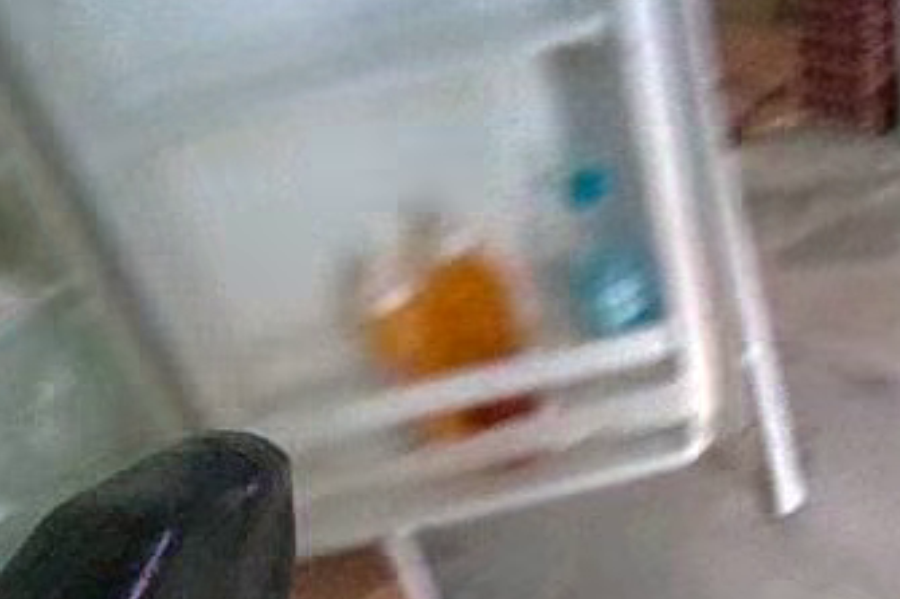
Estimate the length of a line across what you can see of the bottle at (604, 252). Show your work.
Actual size ≈ 11.7 cm
Edge pixels: (582, 171), (626, 331)
Size in pixels = √((626 - 582)² + (331 - 171)²) = 166 px
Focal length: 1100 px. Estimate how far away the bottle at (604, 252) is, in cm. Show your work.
Distance from the camera = focal length · actual size / size in pixels = 1100 · 11.7 / 166 = 77.5 cm
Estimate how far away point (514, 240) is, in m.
0.82
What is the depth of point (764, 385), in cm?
112.5
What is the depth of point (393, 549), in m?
0.98
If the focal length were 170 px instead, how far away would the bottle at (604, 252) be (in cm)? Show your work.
Distance from the camera = focal length · actual size / size in pixels = 170 · 11.7 / 166 = 12.0 cm
